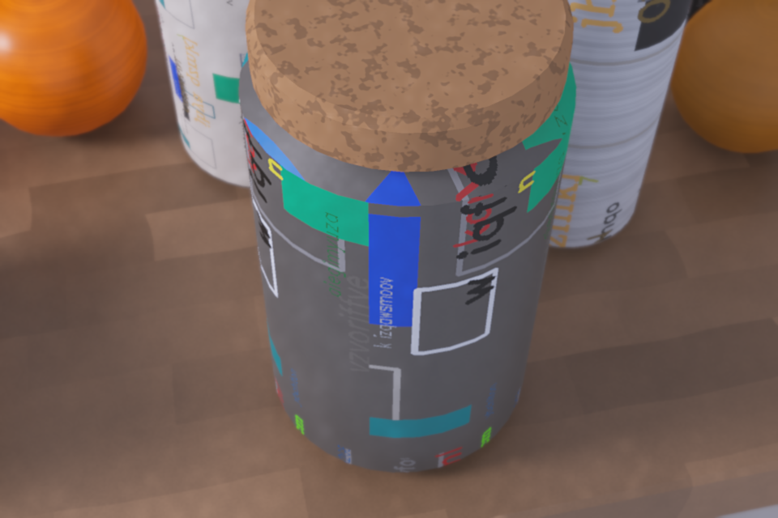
| estimated depth of the jar at pixel (403,212) | 9.2 inches |
| pixel (103,15) distance from viewpoint | 14.9 inches |
| pixel (341,400) observed depth | 11.7 inches |
| pixel (443,6) observed depth | 9.5 inches |
| pixel (87,429) depth estimate | 13.2 inches |
| pixel (49,443) observed depth | 13.1 inches |
